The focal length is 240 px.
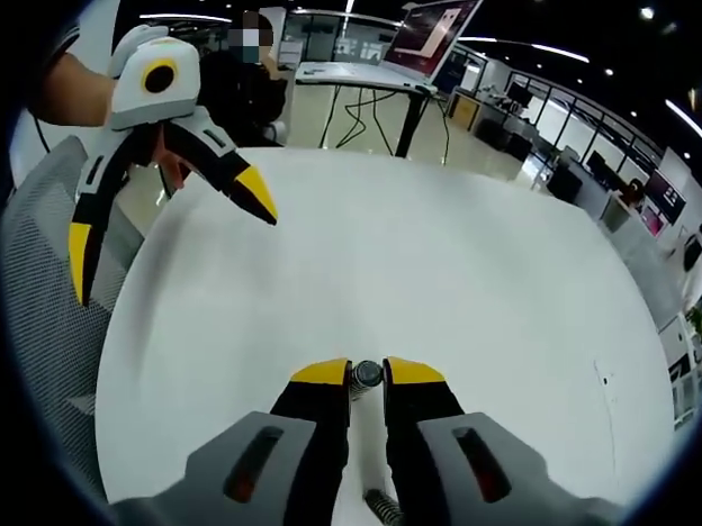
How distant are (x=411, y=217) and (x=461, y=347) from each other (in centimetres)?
18.0

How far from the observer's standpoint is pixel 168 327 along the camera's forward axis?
0.506 feet

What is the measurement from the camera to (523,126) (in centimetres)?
317.6

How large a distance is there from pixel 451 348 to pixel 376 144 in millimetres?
2431

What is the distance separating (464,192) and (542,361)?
1.032 feet

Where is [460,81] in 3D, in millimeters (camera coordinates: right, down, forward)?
(2397, -4025, 3715)

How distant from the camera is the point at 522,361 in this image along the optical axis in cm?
18.1

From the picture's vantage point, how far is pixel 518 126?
3235 mm

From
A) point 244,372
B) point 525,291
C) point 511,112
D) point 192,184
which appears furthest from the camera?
point 511,112

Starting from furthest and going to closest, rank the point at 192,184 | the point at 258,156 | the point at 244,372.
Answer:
the point at 258,156, the point at 192,184, the point at 244,372

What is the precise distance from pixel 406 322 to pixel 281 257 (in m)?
0.131

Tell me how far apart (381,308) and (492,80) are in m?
5.994

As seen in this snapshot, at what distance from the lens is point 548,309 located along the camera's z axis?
231mm

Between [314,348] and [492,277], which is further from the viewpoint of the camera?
[492,277]

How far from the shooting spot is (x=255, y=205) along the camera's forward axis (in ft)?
0.538

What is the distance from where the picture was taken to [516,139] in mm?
3378

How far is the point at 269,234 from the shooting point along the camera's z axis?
9.60 inches

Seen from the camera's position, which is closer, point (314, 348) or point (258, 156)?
point (314, 348)

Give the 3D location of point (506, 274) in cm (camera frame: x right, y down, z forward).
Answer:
(20.1, 1.6, 26.1)

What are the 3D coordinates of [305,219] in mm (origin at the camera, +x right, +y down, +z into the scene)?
(-52, -50, 267)

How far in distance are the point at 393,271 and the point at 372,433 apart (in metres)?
0.153

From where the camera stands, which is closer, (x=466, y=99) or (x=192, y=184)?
(x=192, y=184)

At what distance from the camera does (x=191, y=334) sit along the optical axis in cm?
15.7
